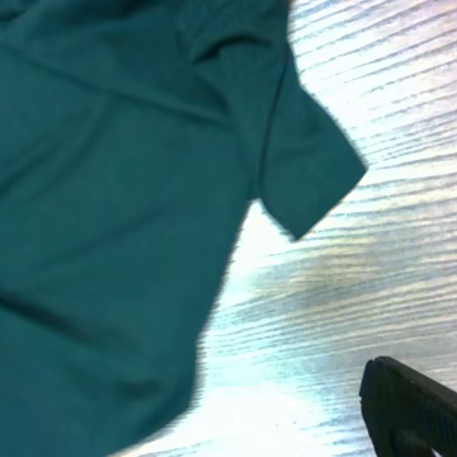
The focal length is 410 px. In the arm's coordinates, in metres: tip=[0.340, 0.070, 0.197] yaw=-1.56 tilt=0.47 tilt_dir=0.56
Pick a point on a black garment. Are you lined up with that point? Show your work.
Black garment: at (65, 133)
Spot straight below the gripper: (245, 266)
Offset right in the image ≈ -0.145 m
Offset up in the image ≈ 0.102 m
Image right, in the arm's axes = (cos(yaw), sin(yaw)) = (cos(-1.56), sin(-1.56)) = (0.011, -1.000)
Image up, in the arm's axes = (-sin(yaw), cos(yaw)) = (1.000, 0.011)
Move = offset right × image right + offset up × image up = -0.145 × (0.011, -1.000) + 0.102 × (1.000, 0.011) = (0.100, 0.146) m
Target = tip + move = (0.340, 0.070) + (0.100, 0.146) = (0.440, 0.216) m
Length of the move = √(0.100² + 0.146²) = 0.177 m
Lined up (within 0.02 m)? 0.177 ≥ 0.02, so no
